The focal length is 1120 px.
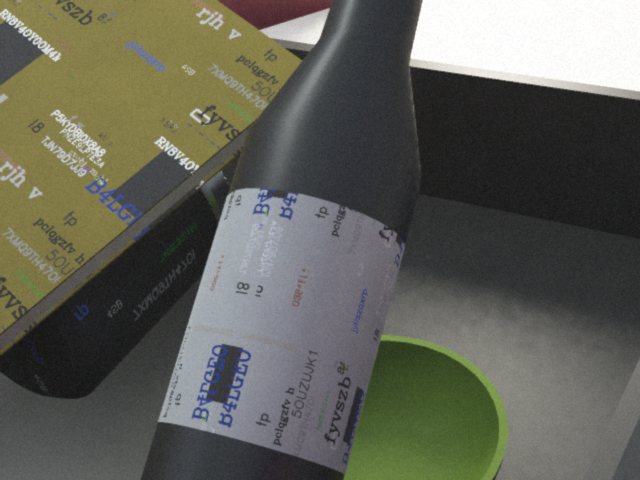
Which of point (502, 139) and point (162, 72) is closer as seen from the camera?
point (162, 72)

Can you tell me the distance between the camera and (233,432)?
31.9 cm

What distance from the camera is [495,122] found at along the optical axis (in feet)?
1.668

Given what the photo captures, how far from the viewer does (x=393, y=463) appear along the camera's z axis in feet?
1.359

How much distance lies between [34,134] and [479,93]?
19.6 centimetres

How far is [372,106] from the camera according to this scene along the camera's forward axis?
0.350m

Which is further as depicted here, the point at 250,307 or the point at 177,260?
the point at 177,260

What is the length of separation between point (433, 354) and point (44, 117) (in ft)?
0.595

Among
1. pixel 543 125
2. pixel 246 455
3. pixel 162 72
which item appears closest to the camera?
pixel 246 455

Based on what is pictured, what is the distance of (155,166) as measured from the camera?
432mm

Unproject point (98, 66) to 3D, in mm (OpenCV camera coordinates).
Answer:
(-91, -72, 462)

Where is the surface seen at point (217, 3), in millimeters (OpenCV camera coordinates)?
(-43, -100, 474)

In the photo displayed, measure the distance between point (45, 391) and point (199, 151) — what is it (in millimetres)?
121

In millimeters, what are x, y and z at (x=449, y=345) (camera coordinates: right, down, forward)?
(54, 44, 467)

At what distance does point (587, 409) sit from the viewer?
0.428 m

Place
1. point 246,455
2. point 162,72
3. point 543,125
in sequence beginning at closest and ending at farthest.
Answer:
1. point 246,455
2. point 162,72
3. point 543,125

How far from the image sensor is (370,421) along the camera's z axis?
17.00 inches

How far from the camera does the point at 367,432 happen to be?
1.405ft

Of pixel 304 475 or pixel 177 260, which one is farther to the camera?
pixel 177 260

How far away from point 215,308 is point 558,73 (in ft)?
1.201

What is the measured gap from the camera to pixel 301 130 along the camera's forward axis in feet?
1.128

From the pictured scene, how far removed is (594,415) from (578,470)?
0.028 meters

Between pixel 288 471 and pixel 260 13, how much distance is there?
0.462 metres
